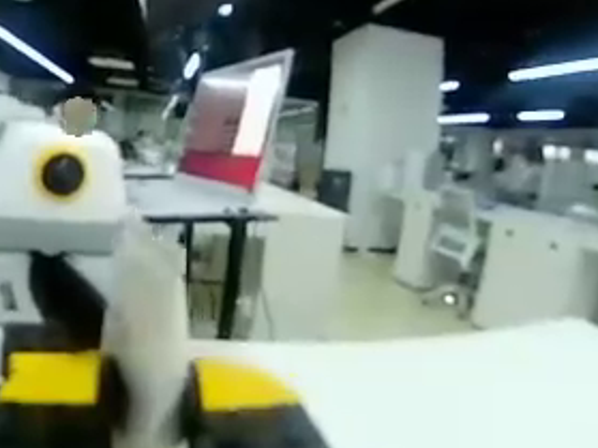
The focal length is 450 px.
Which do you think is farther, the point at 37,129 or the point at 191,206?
the point at 191,206

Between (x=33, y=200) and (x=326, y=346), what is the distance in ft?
1.83

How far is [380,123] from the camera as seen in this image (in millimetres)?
5041

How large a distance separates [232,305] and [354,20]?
4.88m

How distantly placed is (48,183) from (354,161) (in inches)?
198.54

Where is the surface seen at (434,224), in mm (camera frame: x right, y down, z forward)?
(1168, 27, 3740)

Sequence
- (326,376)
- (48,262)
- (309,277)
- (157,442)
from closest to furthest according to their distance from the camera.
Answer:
1. (157,442)
2. (48,262)
3. (326,376)
4. (309,277)

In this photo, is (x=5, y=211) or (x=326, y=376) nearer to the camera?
(x=5, y=211)

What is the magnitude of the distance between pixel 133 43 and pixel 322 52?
251.1cm

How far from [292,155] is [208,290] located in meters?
3.42

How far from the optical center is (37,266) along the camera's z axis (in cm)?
20.1

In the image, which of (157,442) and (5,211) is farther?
(5,211)

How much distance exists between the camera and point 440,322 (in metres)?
3.17

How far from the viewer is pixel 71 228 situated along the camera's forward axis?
20.2 cm

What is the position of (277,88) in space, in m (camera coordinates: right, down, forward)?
(-0.029, -0.211, 0.690)

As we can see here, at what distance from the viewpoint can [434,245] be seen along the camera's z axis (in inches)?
143.98

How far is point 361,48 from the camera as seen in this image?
4991 millimetres

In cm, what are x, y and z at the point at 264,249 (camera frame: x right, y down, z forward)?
(-15.8, 11.9, 210.4)

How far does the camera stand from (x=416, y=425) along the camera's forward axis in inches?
18.63

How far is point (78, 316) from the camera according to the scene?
19.5 cm

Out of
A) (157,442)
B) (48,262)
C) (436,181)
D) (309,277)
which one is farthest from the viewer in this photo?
(436,181)

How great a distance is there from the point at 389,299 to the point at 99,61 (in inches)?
178.63

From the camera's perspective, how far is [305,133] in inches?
222.75
